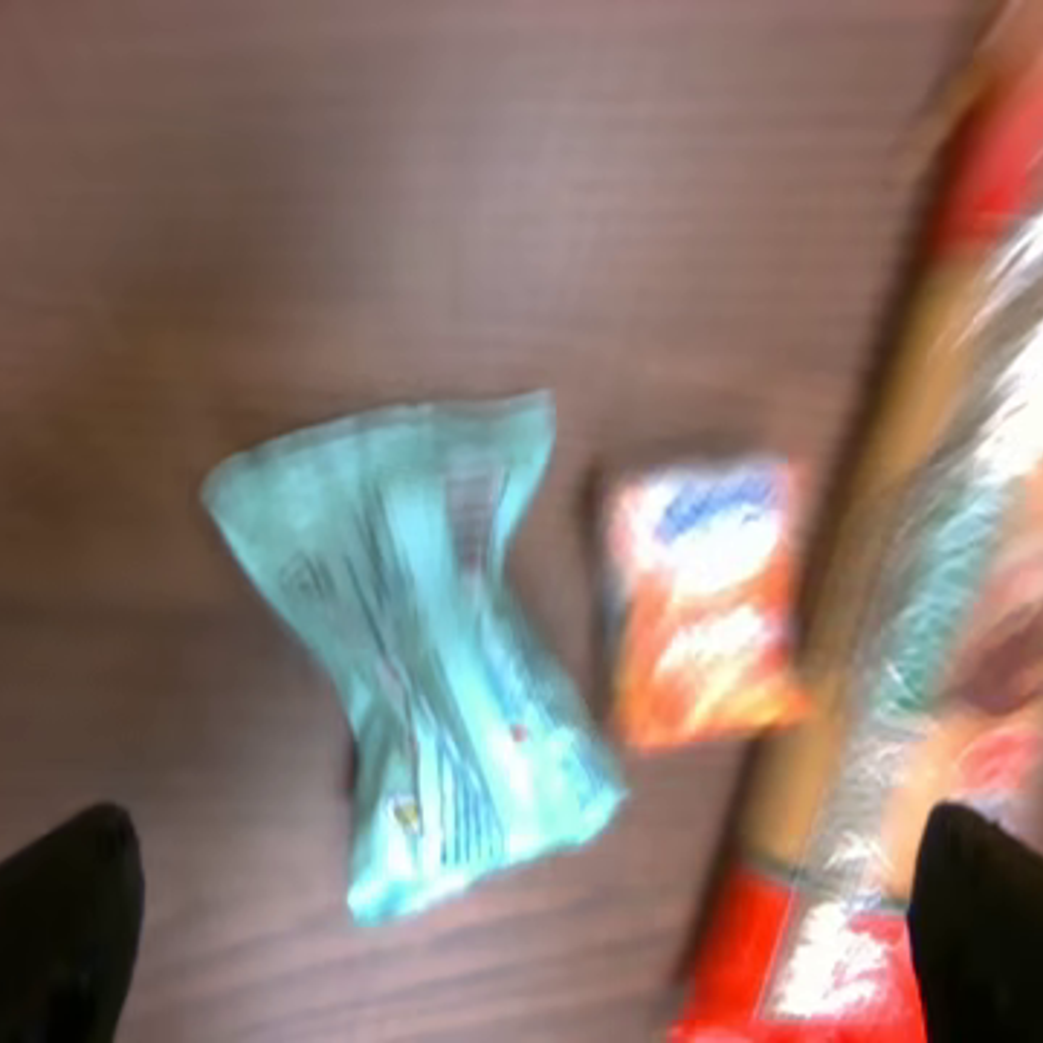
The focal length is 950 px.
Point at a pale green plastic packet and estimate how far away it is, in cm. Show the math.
Location: (372, 505)
Opposite edges: (364, 414), (523, 859)
Span in the image = √((523 - 364)² + (859 - 414)²) = 473 px
Physical span ≈ 12.4 cm
Depth = focal length × physical span / span in the image = 950 × 12.4 / 473 = 24.9 cm
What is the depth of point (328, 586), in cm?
23.6
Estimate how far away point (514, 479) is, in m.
0.24
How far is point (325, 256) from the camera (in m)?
0.23
